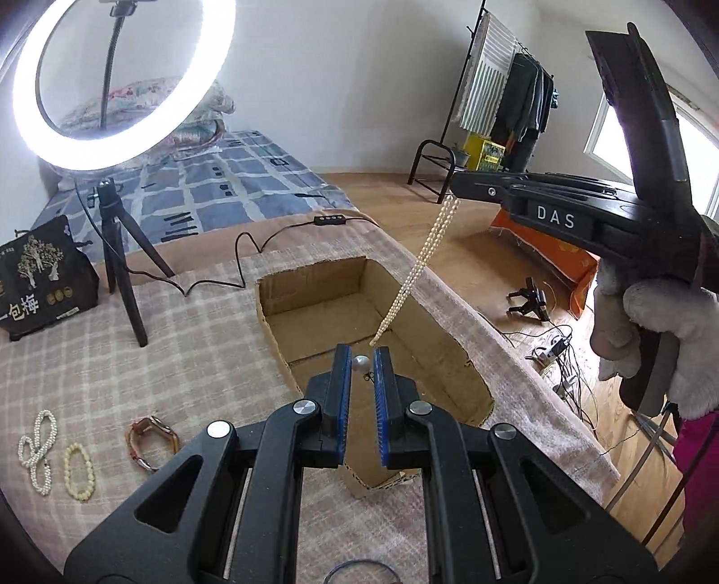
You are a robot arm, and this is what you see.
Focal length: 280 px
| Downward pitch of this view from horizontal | 42° |
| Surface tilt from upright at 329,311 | 88° |
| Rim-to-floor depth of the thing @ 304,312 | 56 millimetres |
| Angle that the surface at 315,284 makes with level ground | 78° |
